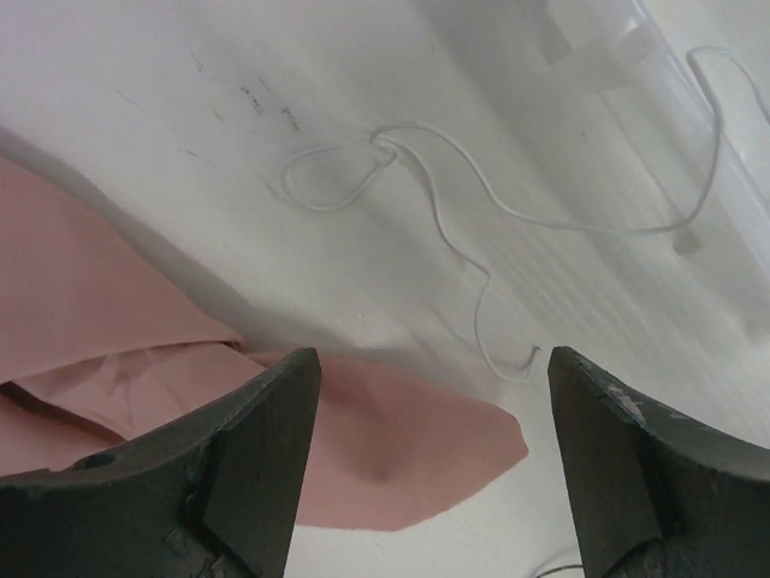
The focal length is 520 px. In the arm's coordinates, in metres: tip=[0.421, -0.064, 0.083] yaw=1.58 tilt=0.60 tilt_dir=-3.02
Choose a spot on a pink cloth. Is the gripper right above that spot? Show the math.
Pink cloth: pixel (54, 316)
Where the gripper would land: (448, 286)
Error right in the picture: about -0.140 m
Error up in the picture: about 0.000 m
Picture right, in the arm's axes = (cos(yaw), sin(yaw)) = (cos(1.58), sin(1.58)) = (-0.009, 1.000)
Picture up, in the arm's axes = (-sin(yaw), cos(yaw)) = (-1.000, -0.009)
Move = error right * picture right + error up * picture up = -0.140 * (-0.009, 1.000) + 0.000 * (-1.000, -0.009) = (0.001, -0.140) m
Goal = tip + move = (0.421, -0.064) + (0.001, -0.140) = (0.422, -0.204) m
Distance to move = sqrt(0.001^2 + (-0.140)^2) = 0.140 m
Lined up (within 0.02 m)? 0.140 >= 0.02, so no
